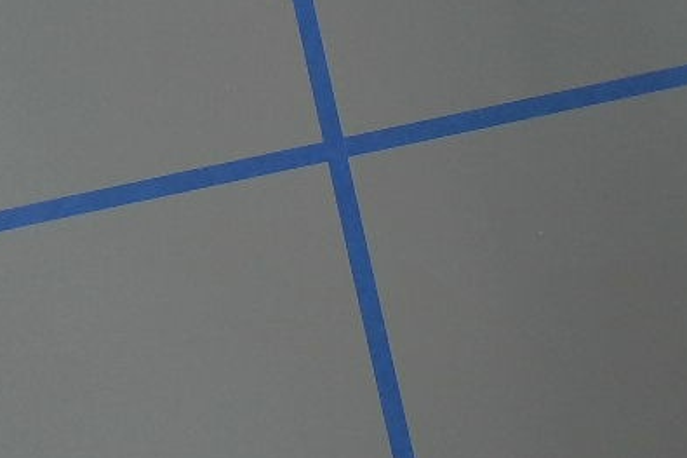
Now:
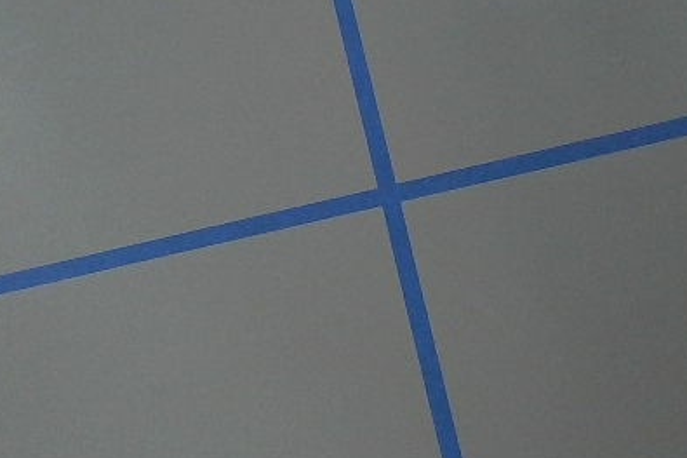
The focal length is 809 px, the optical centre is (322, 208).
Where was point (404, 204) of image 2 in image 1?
[351, 160]
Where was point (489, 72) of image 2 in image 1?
[445, 18]
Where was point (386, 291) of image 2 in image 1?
[331, 254]
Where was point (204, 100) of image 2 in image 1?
[132, 40]
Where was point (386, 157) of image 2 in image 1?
[333, 108]
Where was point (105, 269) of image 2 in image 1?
[19, 226]
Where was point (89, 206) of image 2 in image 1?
[2, 156]
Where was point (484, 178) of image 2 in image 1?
[438, 133]
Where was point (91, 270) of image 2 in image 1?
[3, 228]
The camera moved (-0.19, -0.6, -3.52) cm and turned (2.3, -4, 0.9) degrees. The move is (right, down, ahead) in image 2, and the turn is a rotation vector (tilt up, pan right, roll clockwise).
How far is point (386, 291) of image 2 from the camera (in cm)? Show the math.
In image 1: (331, 254)
Lens distortion: small
With the camera's turn undone = (331, 254) rotated by (-2.3, 4, -0.9) degrees = (389, 286)
Disparity in y = 286 - 291 = -5 px, too small to triangulate
Estimated depth ≈ 42.7 cm
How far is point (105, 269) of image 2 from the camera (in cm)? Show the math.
In image 1: (19, 226)
Lens distortion: small
With the camera's turn undone = (19, 226) rotated by (-2.3, 4, -0.9) degrees = (82, 262)
Disparity in x = 82 - 105 = -23 px
Pixels from centre = 82 - 322 = -240 px
Depth = (focal length · move right - pixels from centre · move ahead) / disparity = (809 · (-0.19) - (-240) · (-3.52)) / (-23) = (-153.71 - 844.8) / (-23) = -998.51 / (-23) = 43.4 cm
